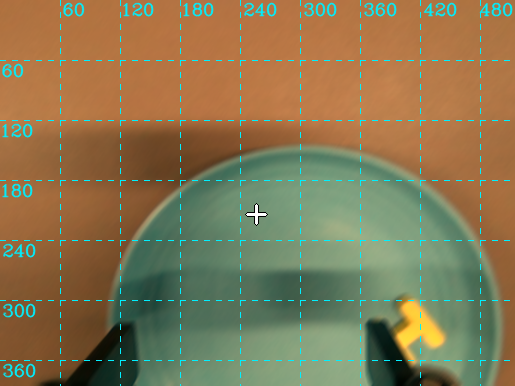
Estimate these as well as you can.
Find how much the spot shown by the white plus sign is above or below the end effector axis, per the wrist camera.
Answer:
Up 38 millimeters
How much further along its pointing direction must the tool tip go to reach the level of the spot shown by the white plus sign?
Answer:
About 49 millimeters
